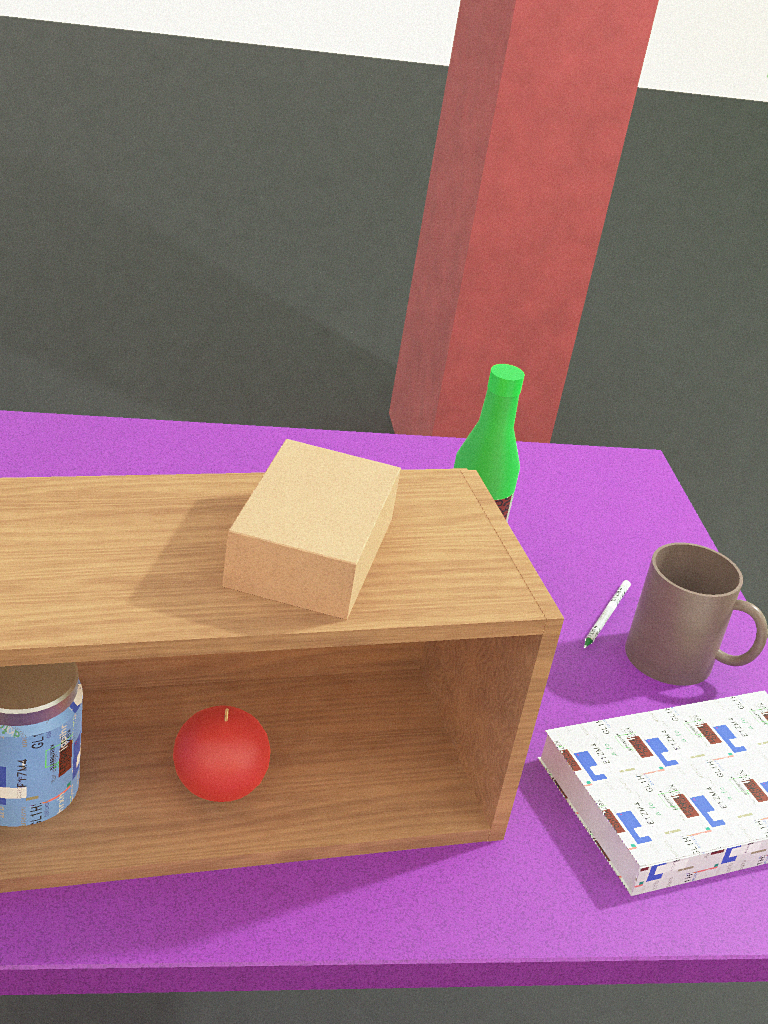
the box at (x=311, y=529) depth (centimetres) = 94
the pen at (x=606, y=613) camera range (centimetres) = 136
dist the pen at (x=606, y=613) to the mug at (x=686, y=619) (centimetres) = 12
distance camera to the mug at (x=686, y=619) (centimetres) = 125
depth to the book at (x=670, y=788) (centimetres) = 113
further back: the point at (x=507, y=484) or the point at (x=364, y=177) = point at (x=364, y=177)
